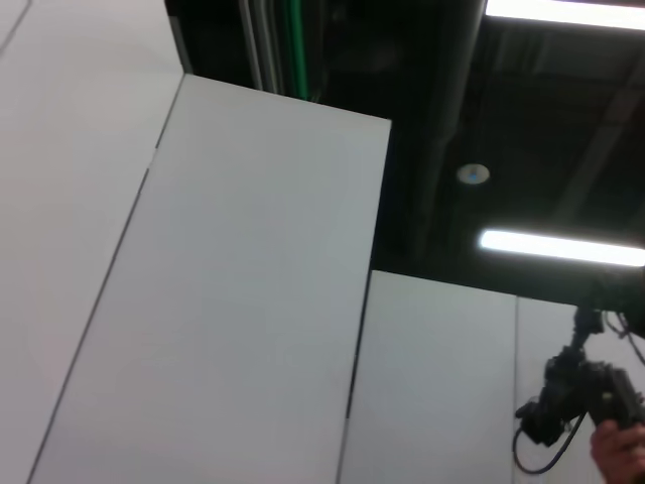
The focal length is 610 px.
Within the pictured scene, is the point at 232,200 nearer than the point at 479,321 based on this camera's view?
Yes

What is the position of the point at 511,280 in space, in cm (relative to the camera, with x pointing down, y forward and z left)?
(25.9, 447.3, -141.9)

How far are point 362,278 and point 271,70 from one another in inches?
73.09

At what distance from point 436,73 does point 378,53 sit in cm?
30.1

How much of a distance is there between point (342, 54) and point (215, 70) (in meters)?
0.60

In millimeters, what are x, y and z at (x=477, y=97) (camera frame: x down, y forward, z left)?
(-805, 3354, -877)

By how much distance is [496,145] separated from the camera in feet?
11.97

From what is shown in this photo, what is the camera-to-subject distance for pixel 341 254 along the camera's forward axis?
3.228 ft

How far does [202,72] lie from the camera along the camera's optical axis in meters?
2.88

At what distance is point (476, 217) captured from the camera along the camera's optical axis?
432.7 cm

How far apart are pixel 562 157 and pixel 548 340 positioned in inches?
95.47

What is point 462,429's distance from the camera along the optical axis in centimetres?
140.4

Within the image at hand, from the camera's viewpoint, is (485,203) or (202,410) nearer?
(202,410)

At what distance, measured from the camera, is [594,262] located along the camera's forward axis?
146.92 inches

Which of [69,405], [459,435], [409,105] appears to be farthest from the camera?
[409,105]

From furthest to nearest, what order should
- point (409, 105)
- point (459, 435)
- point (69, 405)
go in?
1. point (409, 105)
2. point (459, 435)
3. point (69, 405)

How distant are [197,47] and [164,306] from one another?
2115 millimetres

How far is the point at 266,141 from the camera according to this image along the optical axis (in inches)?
42.06

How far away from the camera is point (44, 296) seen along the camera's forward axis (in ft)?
2.47

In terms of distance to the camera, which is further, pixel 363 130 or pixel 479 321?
pixel 479 321

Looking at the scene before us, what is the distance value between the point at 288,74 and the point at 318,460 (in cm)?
211.9

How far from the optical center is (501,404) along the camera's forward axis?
4.707ft

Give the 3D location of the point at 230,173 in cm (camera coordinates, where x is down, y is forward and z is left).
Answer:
(-12.0, 102.8, 14.3)
